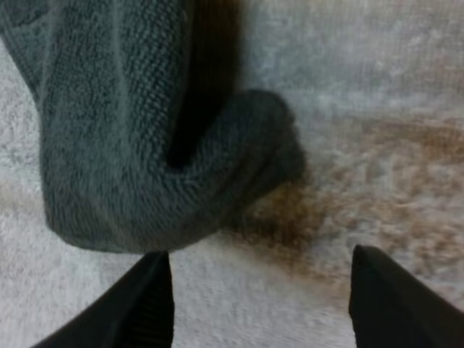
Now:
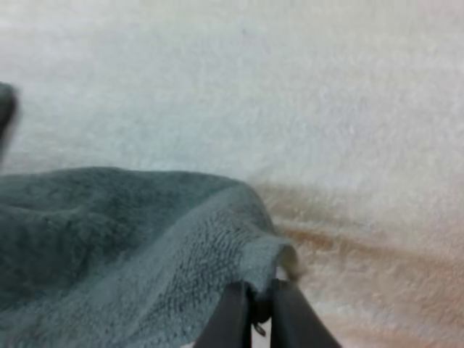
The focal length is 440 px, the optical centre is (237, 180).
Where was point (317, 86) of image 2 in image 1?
out of view
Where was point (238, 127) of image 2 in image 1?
out of view
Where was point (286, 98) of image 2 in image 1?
out of view
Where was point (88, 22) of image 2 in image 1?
out of view
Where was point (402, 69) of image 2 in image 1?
out of view
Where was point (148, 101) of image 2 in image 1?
out of view
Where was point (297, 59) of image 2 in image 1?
out of view
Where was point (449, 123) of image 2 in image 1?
out of view
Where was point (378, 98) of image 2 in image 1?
out of view
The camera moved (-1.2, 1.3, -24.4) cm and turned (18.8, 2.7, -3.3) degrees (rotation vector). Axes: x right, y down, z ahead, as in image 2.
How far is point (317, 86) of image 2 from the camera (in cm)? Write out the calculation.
Match in image 1: out of view, so can't triangulate
Estimated depth: about 43.3 cm
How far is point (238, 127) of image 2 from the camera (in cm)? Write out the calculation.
Match in image 1: out of view, so can't triangulate
Estimated depth: about 44.2 cm
